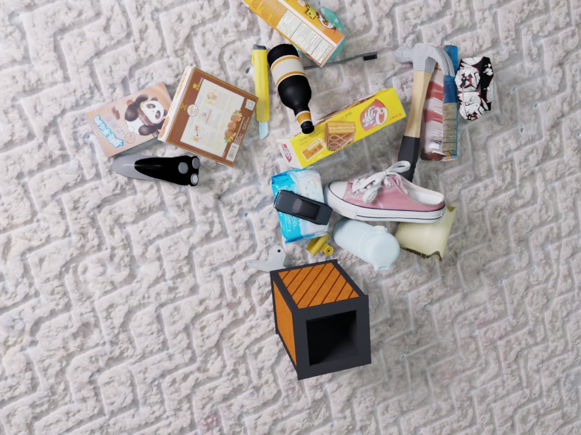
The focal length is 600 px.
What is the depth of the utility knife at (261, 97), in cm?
115.0
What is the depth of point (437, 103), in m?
1.174
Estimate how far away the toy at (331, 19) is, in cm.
116.3
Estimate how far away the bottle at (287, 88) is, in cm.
110.0
